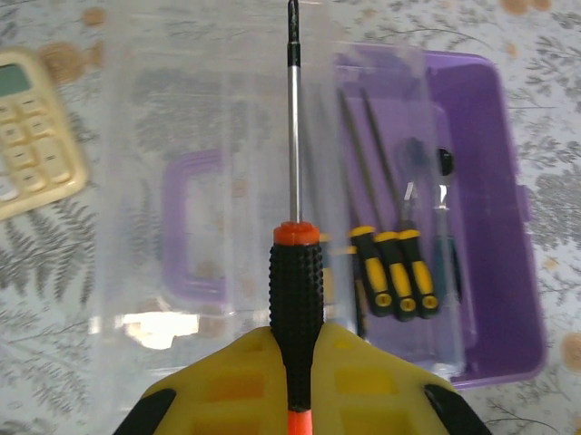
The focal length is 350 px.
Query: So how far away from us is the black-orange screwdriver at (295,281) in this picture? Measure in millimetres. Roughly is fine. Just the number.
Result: 84
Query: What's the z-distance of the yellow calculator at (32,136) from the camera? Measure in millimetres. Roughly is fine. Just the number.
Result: 265
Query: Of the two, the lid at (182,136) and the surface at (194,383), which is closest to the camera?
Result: surface at (194,383)
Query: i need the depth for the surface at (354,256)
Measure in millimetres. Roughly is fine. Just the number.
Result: 235
